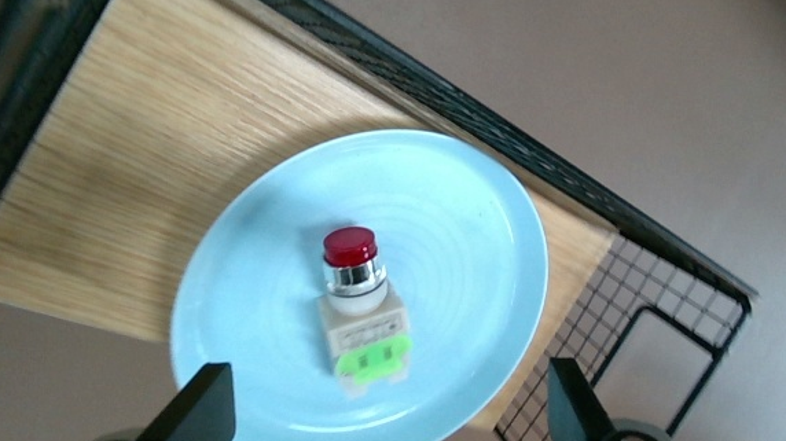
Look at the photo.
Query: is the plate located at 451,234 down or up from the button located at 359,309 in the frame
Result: up
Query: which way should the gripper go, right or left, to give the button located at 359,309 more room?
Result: right
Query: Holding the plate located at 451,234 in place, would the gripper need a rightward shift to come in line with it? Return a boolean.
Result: true
